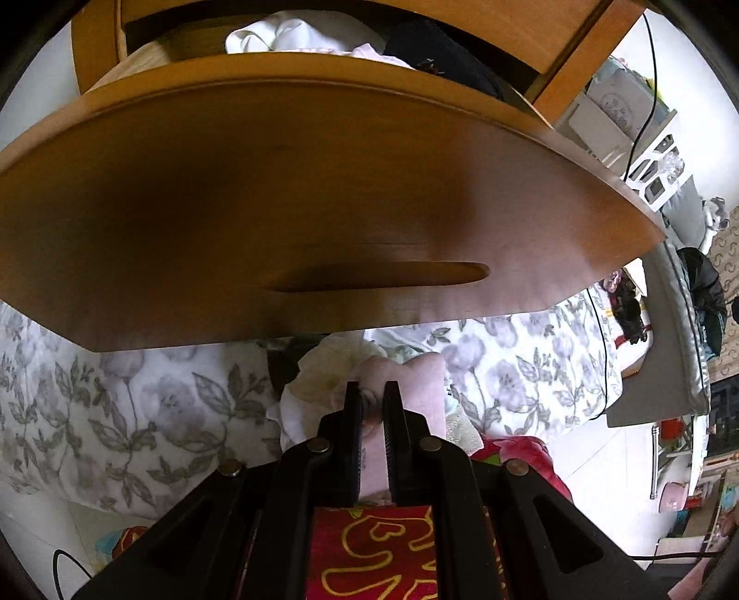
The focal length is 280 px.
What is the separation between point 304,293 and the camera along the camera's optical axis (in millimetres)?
113

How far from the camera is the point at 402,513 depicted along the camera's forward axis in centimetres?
14.5

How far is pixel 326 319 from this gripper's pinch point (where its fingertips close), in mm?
44

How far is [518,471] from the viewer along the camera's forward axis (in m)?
0.06

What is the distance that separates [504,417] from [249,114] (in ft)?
1.25

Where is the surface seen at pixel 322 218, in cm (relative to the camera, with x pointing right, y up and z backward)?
(-1.2, 2.6, -7.1)

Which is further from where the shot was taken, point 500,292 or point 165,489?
point 165,489

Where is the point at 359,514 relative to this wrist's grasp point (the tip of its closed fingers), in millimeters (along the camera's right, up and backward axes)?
(-5, -84, -10)

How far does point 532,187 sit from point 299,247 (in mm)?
74

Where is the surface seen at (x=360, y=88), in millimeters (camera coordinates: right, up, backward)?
(-1, 39, -37)

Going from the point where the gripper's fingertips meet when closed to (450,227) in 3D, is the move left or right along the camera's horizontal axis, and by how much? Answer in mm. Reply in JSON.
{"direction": "right", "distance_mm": 27}

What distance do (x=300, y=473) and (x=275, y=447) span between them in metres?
0.21

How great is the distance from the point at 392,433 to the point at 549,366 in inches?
15.63

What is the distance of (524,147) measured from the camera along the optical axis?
0.05 metres

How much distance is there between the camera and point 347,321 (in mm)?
160

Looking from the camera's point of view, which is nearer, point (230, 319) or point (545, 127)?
point (545, 127)

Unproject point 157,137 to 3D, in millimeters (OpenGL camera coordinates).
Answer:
(-39, 33, -33)

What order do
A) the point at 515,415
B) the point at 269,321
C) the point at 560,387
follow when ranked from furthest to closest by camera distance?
1. the point at 560,387
2. the point at 515,415
3. the point at 269,321

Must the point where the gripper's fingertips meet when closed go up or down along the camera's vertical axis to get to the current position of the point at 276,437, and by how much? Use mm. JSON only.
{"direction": "down", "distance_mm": 82}

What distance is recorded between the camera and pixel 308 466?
0.07 meters

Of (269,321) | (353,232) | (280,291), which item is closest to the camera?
(353,232)

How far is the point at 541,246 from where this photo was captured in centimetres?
10.7

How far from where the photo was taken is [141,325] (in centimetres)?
10.3

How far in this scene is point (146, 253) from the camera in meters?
0.06

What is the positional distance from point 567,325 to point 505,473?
18.79 inches

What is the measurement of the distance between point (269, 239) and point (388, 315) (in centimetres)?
10.1
